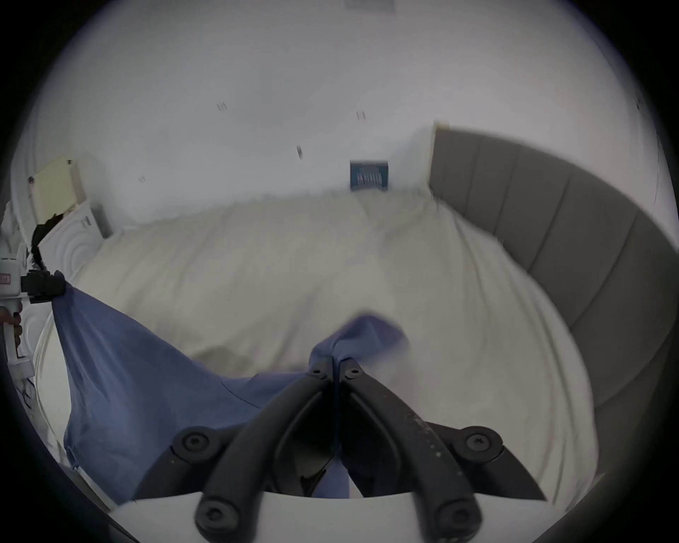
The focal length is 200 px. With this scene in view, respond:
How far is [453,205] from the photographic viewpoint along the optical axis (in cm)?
58.7

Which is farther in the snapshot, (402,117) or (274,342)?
(402,117)

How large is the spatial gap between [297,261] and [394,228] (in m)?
0.266

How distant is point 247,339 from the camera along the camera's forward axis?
279mm

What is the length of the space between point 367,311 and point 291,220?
16.39 inches

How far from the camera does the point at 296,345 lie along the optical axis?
0.273m

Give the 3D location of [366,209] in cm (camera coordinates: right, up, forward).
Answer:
(8.8, 20.6, 63.9)

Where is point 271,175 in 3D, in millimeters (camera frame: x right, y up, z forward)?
(-314, 448, 826)

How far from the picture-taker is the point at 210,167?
0.758 meters

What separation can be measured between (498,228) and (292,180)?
2.717 feet

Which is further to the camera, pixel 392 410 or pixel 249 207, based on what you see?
pixel 249 207

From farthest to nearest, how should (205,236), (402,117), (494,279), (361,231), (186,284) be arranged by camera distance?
(402,117) → (205,236) → (361,231) → (186,284) → (494,279)

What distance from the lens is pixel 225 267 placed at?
423 millimetres

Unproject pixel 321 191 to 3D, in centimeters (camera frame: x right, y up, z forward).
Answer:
(-8.4, 38.1, 89.3)

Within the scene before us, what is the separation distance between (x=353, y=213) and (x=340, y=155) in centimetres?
37.9

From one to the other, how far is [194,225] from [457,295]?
35.45 inches

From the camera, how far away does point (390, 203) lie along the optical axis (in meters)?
0.686

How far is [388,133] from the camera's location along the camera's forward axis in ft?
2.410

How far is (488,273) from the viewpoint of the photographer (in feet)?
1.108

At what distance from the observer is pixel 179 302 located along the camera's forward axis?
1.097ft

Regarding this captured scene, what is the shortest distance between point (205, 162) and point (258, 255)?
730mm

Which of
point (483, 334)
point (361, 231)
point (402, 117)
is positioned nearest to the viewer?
point (483, 334)

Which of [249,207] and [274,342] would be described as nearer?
[274,342]
